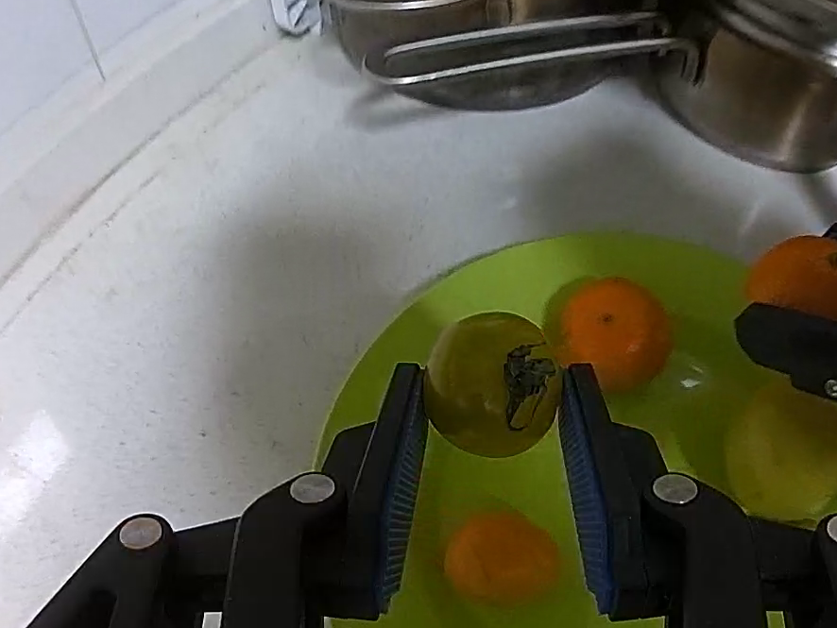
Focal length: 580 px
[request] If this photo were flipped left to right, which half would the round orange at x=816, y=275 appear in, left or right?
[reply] left
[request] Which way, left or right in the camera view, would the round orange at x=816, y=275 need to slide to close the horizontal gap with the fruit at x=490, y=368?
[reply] left
